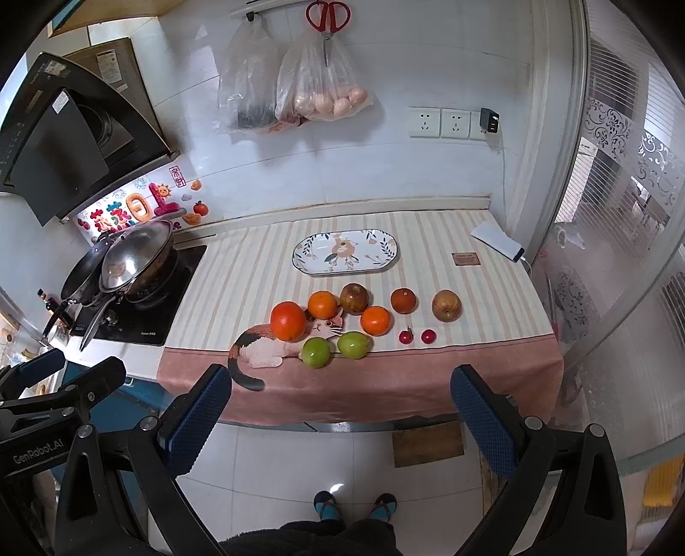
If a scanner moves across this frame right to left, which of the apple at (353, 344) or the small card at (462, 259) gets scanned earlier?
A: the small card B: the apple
A: the small card
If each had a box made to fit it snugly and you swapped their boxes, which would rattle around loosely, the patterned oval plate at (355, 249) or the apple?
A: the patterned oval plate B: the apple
B: the apple
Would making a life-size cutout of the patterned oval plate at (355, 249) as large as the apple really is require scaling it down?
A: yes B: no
A: yes
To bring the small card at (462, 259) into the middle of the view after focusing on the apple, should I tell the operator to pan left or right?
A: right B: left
A: right
